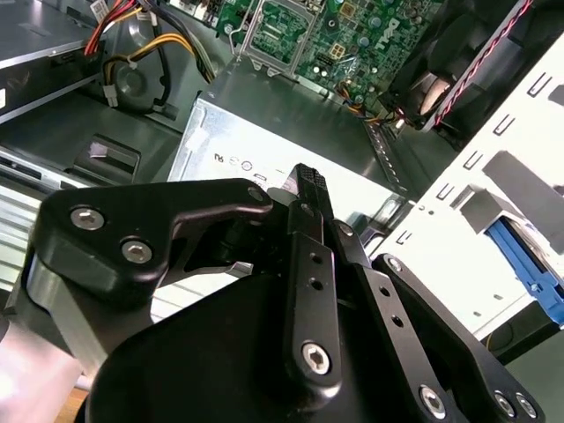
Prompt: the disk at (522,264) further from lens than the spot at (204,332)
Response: Yes

